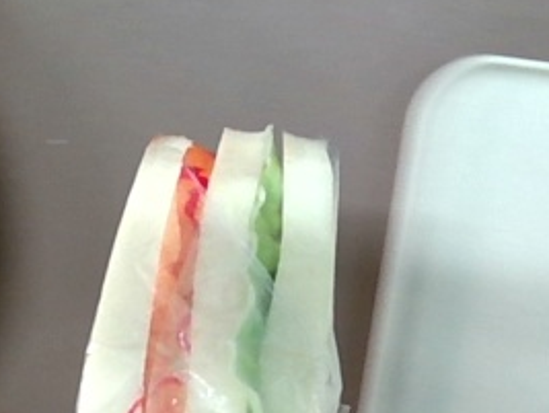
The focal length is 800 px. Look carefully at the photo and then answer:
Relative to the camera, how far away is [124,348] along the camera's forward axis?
0.159m

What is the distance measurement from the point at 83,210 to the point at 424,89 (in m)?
0.178

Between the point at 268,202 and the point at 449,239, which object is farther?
the point at 449,239

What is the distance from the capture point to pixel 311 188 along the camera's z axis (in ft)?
0.637

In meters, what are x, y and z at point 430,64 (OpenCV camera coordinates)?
(0.072, -0.064, 0.382)

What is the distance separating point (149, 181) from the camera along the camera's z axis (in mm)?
195

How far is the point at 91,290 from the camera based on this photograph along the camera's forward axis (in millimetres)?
413

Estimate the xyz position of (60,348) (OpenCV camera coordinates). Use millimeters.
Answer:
(-115, 76, 419)

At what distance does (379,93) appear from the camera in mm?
386

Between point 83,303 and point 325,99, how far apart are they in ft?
0.532

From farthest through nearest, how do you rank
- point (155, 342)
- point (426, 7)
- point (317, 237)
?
point (426, 7), point (317, 237), point (155, 342)

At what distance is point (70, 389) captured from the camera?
0.421m

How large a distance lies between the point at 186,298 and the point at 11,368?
0.964ft

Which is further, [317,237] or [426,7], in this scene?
[426,7]

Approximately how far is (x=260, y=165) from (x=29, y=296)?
0.261 meters

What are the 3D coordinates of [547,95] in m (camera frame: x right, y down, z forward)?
(0.124, -0.049, 0.375)

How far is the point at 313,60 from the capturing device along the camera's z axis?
388mm

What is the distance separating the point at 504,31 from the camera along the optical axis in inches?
14.84

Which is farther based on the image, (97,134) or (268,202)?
(97,134)

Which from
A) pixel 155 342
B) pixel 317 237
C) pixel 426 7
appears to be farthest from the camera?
pixel 426 7

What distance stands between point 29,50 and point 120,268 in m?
0.260

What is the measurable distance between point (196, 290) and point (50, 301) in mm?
272

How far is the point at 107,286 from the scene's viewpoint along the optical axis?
0.562ft
